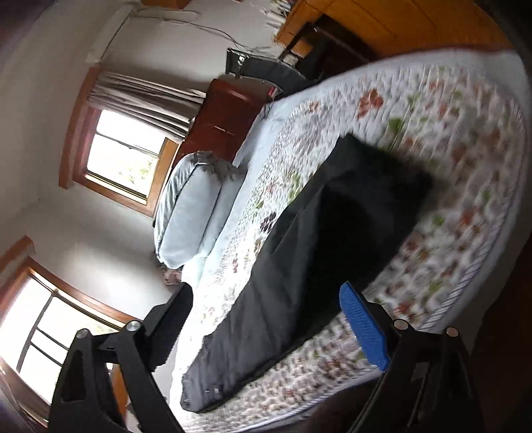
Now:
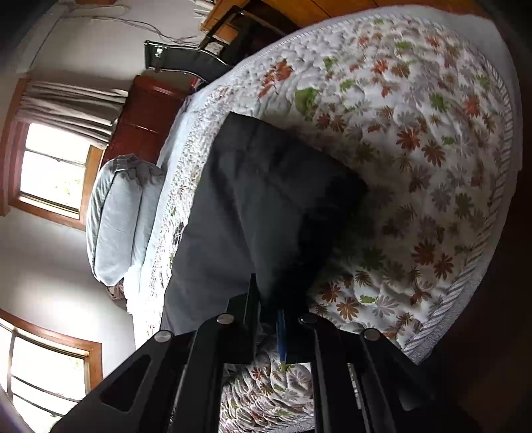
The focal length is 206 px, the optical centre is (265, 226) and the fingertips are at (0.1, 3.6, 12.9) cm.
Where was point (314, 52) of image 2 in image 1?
[398, 88]
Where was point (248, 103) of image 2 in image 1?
[348, 121]
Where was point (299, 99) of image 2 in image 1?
[391, 125]
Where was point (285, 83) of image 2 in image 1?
[380, 110]
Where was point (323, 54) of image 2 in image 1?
[405, 91]
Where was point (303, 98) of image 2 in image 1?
[394, 125]
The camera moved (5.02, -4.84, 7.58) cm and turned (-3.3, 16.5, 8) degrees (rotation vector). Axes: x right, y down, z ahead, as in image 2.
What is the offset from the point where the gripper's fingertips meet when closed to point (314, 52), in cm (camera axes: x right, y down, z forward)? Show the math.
Match in image 1: (398, 88)
Lens distortion: too large to triangulate
Depth ~ 16.1 cm
Right of the camera ~ 5.4 cm
Down from the camera ~ -19.1 cm
From the fingertips = (right, down, depth) - fingertips = (5.4, -19.1, 16.1) - (0.1, 3.6, 12.9) = (5.3, -22.7, 3.2) cm
Between the fingers? no
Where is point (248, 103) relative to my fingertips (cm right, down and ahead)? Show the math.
Match in image 1: (348, 121)
Lens distortion: too large to triangulate
Depth ~ 25.1 cm
Right of the camera ~ -2.4 cm
Down from the camera ~ -17.2 cm
From the fingertips = (right, down, depth) - fingertips = (-2.4, -17.2, 25.1) - (0.1, 3.6, 12.9) = (-2.5, -20.8, 12.2) cm
Between the fingers? no
